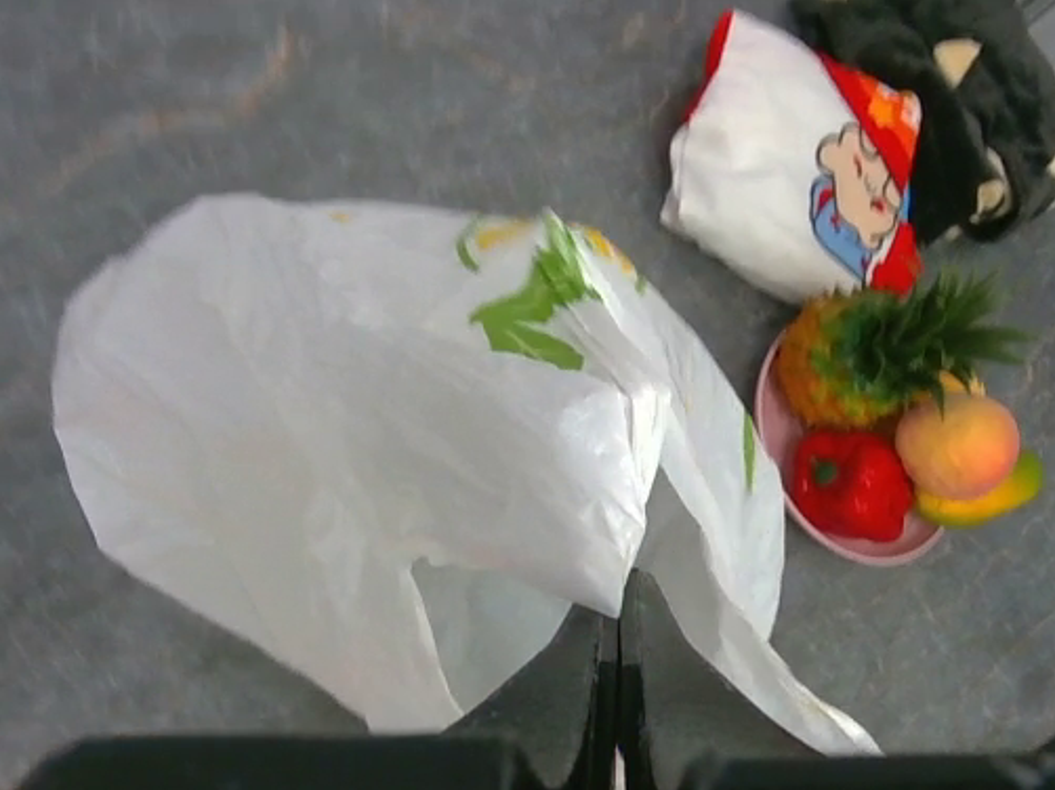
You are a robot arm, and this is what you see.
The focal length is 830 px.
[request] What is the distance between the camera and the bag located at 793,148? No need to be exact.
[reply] 0.61 m
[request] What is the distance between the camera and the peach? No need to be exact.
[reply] 0.53 m
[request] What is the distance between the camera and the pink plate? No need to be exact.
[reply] 0.60 m
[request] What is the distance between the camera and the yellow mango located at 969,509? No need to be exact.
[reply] 0.59 m
